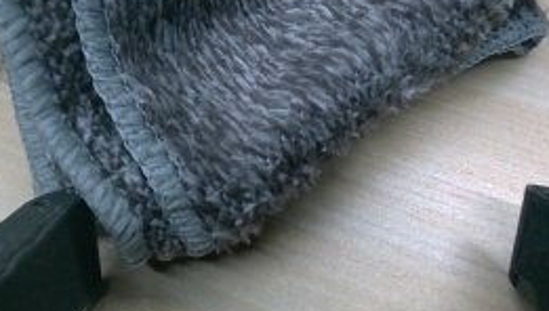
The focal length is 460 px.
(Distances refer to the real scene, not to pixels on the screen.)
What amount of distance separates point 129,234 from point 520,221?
71mm

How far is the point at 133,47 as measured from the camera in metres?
0.088

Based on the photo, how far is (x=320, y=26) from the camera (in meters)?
0.104

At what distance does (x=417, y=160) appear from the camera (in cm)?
11.4

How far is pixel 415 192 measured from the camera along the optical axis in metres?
0.109

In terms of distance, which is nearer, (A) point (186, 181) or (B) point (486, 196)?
(A) point (186, 181)

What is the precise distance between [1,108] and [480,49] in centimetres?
12.7

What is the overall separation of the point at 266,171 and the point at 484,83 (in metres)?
0.073

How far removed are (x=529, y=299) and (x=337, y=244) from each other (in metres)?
0.042

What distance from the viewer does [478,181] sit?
111mm

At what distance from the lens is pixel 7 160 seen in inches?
4.44

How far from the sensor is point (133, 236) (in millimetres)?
79

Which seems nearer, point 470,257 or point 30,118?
point 30,118

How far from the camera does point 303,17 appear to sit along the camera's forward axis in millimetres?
107

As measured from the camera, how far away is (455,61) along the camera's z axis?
109mm

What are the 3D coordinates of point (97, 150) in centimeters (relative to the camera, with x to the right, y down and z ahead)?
(-3.2, -0.1, 8.3)

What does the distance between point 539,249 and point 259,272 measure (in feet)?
0.176

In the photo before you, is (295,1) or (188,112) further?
(295,1)

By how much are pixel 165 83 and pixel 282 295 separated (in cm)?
5.1

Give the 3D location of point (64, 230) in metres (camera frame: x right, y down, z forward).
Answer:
(-0.033, 0.012, 0.069)

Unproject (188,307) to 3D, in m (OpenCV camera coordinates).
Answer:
(-0.018, 0.032, 0.095)
